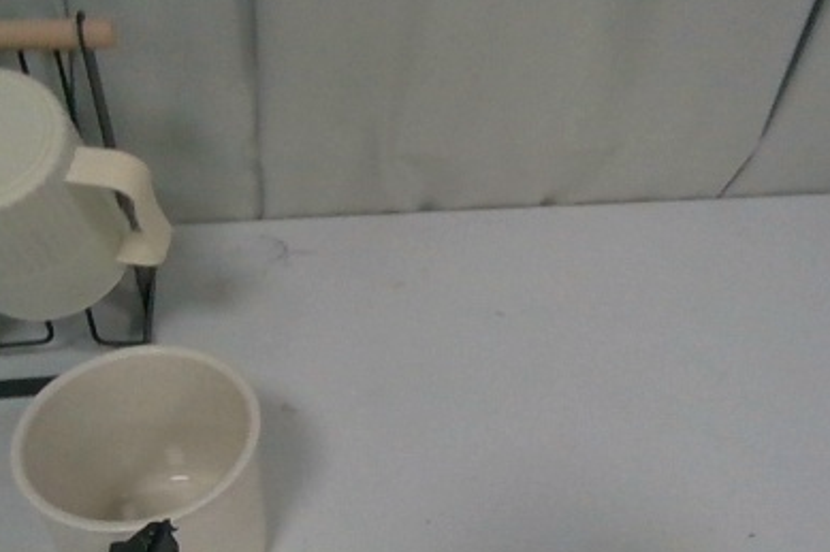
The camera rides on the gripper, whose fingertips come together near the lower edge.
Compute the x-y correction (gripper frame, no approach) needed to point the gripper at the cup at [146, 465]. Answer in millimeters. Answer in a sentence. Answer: The gripper should go 143 millimetres to the left and 192 millimetres down.
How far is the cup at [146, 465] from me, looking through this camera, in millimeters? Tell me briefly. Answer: 414 millimetres.
